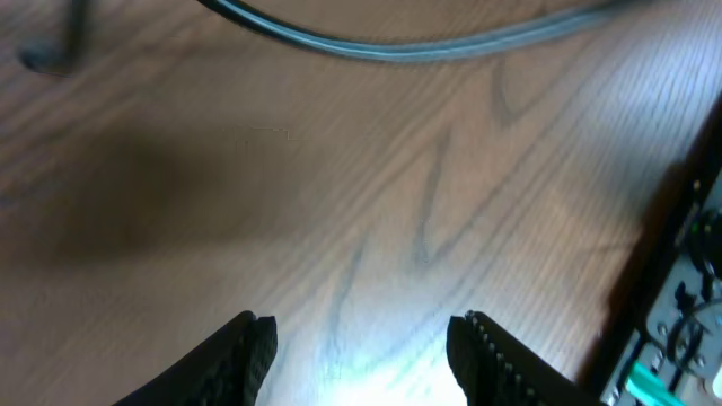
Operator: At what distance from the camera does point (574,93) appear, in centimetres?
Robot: I'd estimate 32.3 centimetres.
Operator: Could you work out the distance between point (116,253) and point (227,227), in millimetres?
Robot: roughly 68 millimetres
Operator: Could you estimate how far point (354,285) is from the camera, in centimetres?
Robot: Depth: 25.7 centimetres.
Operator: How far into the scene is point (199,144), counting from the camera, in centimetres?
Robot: I'd say 24.8 centimetres.
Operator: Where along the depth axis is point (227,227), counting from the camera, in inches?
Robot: The camera is 9.6 inches from point (227,227).
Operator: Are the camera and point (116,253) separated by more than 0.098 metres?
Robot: Yes
